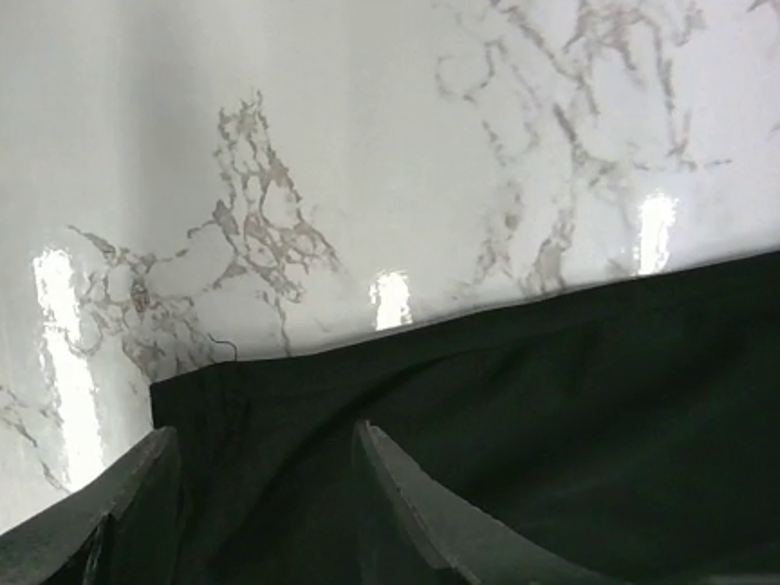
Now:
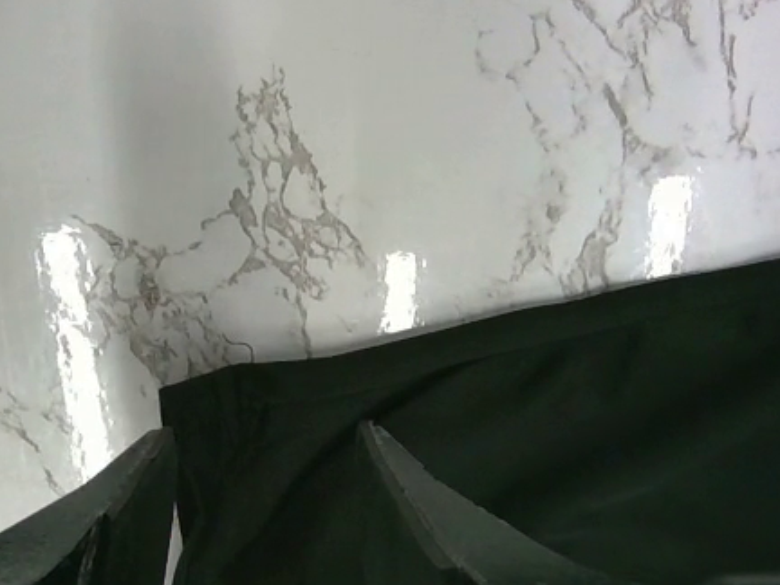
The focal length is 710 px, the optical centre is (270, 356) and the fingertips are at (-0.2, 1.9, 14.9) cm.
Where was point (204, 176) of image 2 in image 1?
[189, 189]
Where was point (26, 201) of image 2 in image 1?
[25, 213]
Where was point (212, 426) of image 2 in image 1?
[199, 421]
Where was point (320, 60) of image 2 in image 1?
[294, 84]
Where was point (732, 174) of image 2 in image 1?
[673, 185]
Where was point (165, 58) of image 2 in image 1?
[152, 82]
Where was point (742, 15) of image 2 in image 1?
[676, 42]
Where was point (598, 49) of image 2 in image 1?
[547, 73]
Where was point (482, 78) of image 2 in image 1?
[443, 99]
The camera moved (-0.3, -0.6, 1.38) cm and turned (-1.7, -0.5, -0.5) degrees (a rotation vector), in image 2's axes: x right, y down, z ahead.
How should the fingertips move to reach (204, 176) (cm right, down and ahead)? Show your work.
Same point in image 1: (189, 189)
Lens distortion: small
Corrected for the turn = (189, 189) rotated by (1.7, 0.5, 0.5) degrees = (196, 166)
Disparity in y = 166 - 176 = -10 px
Pixels from centre = 166 - 356 = -190 px
Depth = (focal length * move down - pixels from centre * move ahead) / disparity = (710 * (-0.6) - (-190) * 1.38) / (-10) = (-426 - (-262.2)) / (-10) = -163.8 / (-10) = 16.4 cm
Right of the camera = (x - centre x) * depth / focal length = (204 - 270) * 16.4 / 710 = -1.5 cm
Down from the camera = (y - centre y) * depth / focal length = (176 - 356) * 16.4 / 710 = -4.2 cm
Offset = (right, down, depth) - fingertips = (-1.5, -4.2, 16.4) - (-0.2, 1.9, 14.9) = (-1.3, -6.1, 1.5) cm
Would the fingertips close on that exact spot? no
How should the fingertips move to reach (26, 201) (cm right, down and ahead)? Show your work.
Same point in image 1: (25, 213)
Lens distortion: small
Corrected for the turn = (25, 213) rotated by (1.7, 0.5, 0.5) degrees = (32, 189)
Disparity in y = 189 - 201 = -12 px
Pixels from centre = 189 - 356 = -167 px
Depth = (focal length * move down - pixels from centre * move ahead) / disparity = (710 * (-0.6) - (-167) * 1.38) / (-12) = (-426 - (-230.46)) / (-12) = -195.54 / (-12) = 16.3 cm
Right of the camera = (x - centre x) * depth / focal length = (26 - 270) * 16.3 / 710 = -5.6 cm
Down from the camera = (y - centre y) * depth / focal length = (201 - 356) * 16.3 / 710 = -3.6 cm
Offset = (right, down, depth) - fingertips = (-5.6, -3.6, 16.3) - (-0.2, 1.9, 14.9) = (-5.4, -5.5, 1.4) cm
Would the fingertips close on that exact spot? no
